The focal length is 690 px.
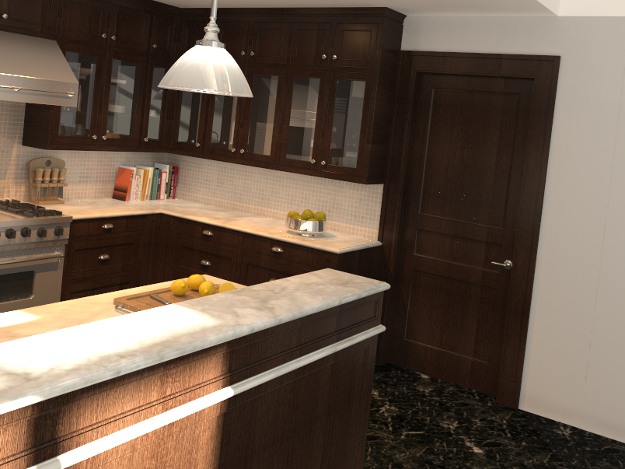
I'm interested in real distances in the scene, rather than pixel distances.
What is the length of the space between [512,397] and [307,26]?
2977 mm

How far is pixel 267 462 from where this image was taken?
248cm

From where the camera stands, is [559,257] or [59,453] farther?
[559,257]

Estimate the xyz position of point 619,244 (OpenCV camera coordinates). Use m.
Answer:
(1.89, 0.06, 4.27)

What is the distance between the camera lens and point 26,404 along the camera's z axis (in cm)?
155

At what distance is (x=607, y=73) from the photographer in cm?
420

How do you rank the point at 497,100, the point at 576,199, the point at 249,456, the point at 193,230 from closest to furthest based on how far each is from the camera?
the point at 249,456 < the point at 576,199 < the point at 497,100 < the point at 193,230

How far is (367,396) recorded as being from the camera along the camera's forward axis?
9.96 ft

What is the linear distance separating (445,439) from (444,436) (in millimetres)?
27

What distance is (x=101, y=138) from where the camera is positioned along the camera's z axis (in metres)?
5.29

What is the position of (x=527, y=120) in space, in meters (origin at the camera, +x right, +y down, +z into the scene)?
(1.45, -0.77, 4.57)

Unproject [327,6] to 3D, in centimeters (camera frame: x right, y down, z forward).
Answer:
(11, -166, 486)

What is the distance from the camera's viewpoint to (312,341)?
8.44 feet

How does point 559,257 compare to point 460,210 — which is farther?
point 460,210

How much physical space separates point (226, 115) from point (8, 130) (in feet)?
5.38

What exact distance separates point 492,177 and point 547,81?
2.49ft

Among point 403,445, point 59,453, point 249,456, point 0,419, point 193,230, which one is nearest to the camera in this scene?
point 0,419

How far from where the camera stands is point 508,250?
473cm

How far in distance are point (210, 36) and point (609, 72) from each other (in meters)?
2.98

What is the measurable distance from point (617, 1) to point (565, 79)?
563 millimetres

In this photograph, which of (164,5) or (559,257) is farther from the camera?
(164,5)

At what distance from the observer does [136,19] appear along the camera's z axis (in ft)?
17.5

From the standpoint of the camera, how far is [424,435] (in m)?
4.17
